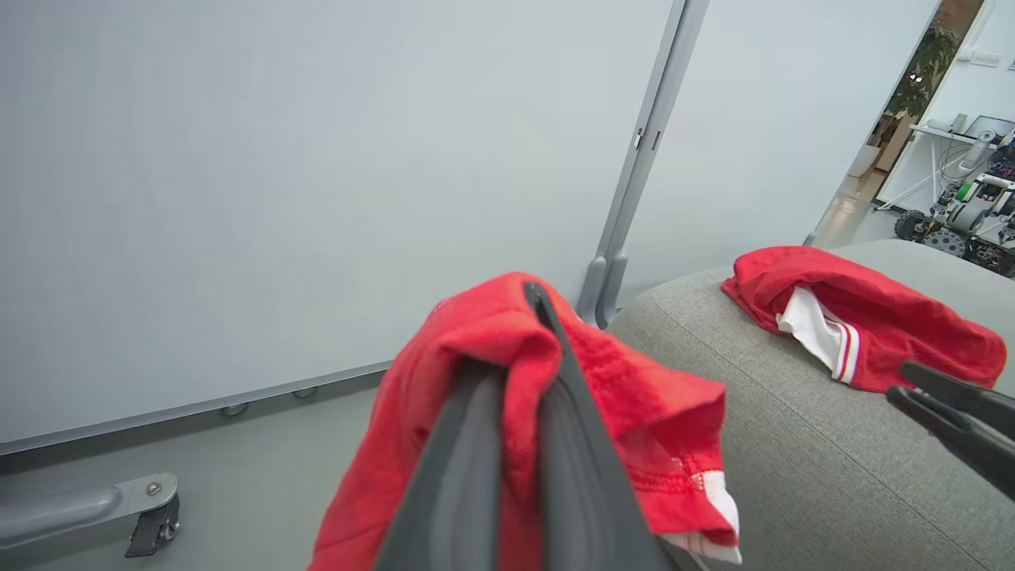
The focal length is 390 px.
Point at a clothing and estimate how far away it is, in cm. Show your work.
Location: (868, 326)
Edges: (837, 379), (886, 277)
Size in pixels = √((886 - 837)² + (379 - 277)²) = 113 px
True size ≈ 11.3 cm
Distance = focal length · true size / size in pixels = 390 · 11.3 / 113 = 39.0 cm
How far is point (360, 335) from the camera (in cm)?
61.3
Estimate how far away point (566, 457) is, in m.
0.060
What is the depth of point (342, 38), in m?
0.405
